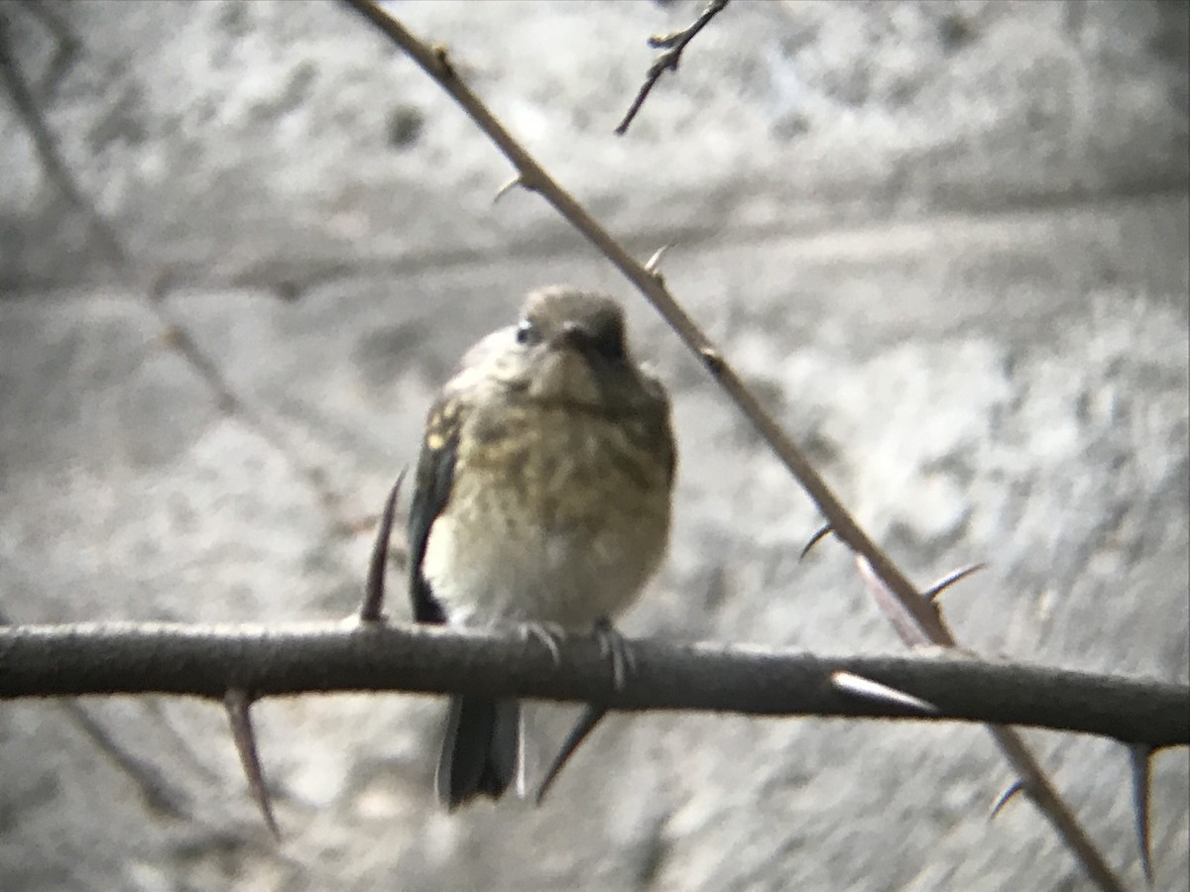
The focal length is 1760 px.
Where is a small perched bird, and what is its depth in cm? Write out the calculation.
Location: (536, 501)
Endpoints: (458, 804), (590, 293)
Size in the image = sqrt((590 - 458)**2 + (804 - 293)**2) = 528 px
True size ~ 11.0 cm
Distance from the camera = focal length * true size / size in the image = 1760 * 11.0 / 528 = 36.7 cm
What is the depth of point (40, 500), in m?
0.497
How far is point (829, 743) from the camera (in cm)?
44.2
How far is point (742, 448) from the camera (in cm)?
49.2
